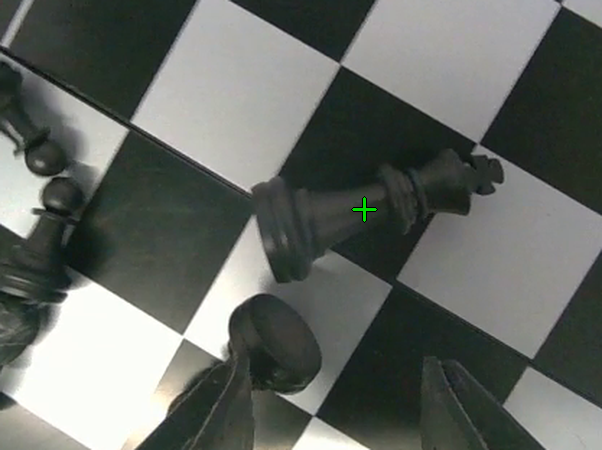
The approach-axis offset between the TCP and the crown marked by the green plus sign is 0.02m.
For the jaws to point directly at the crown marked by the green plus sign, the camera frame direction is up.
